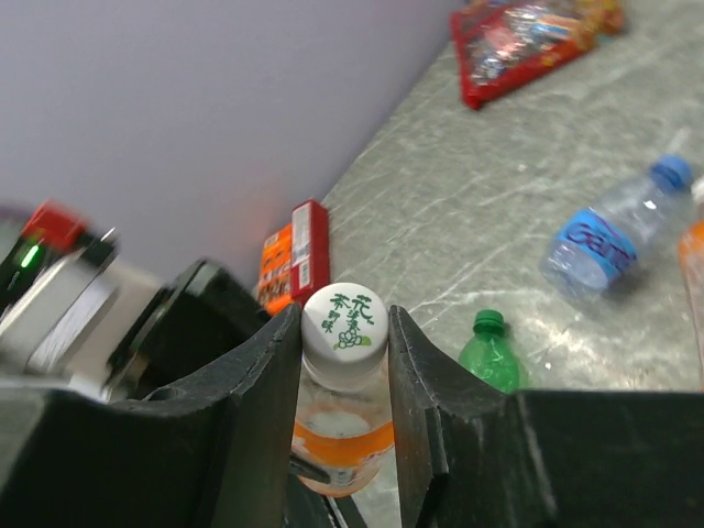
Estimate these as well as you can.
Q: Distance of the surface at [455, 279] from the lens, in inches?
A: 21.1 inches.
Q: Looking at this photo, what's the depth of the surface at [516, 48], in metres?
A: 0.594 metres.
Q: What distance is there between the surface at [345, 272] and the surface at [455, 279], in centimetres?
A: 19.7 centimetres.
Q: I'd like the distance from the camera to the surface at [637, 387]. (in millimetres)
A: 365 millimetres.
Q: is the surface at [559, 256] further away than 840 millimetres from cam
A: No.
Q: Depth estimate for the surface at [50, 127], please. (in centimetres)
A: 59.0 centimetres.
